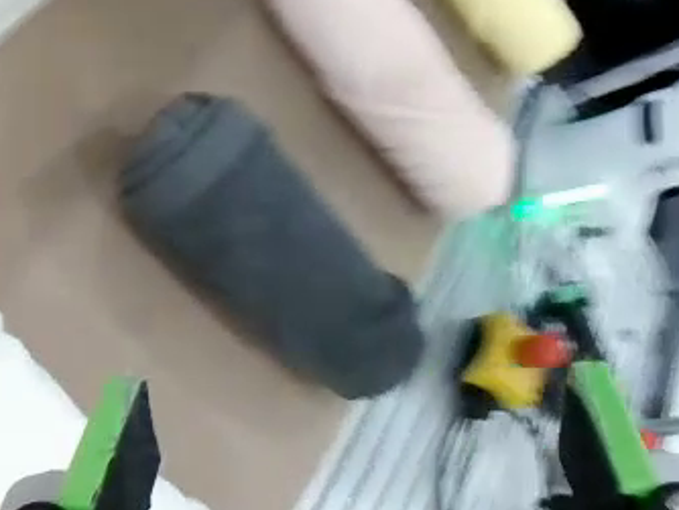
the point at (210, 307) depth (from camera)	418 millimetres.
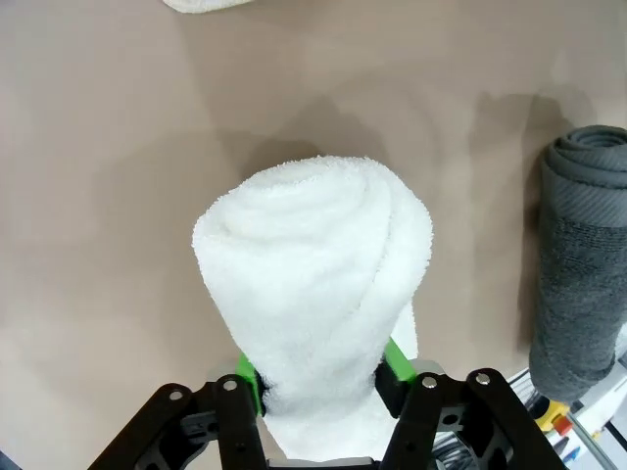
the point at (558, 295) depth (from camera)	178 millimetres.
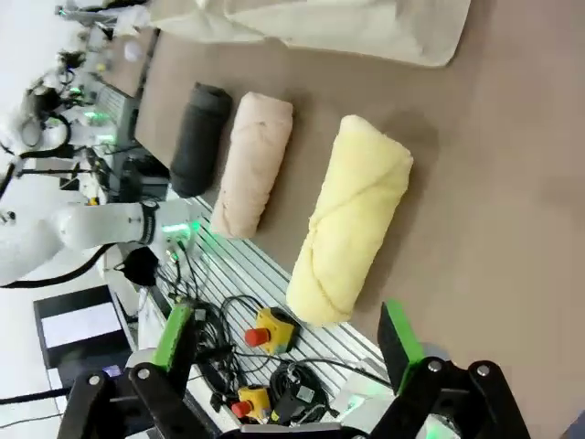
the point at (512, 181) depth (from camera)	262 millimetres.
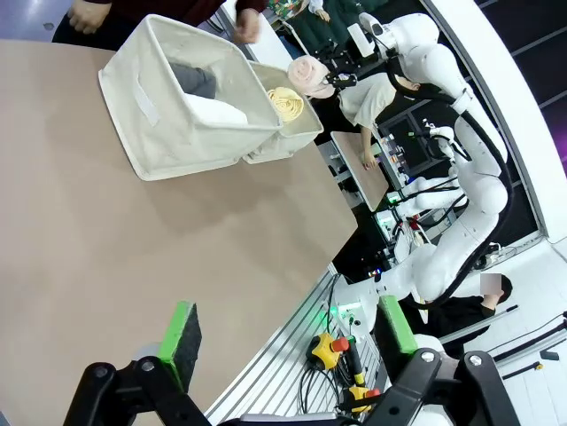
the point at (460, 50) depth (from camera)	3274 millimetres.
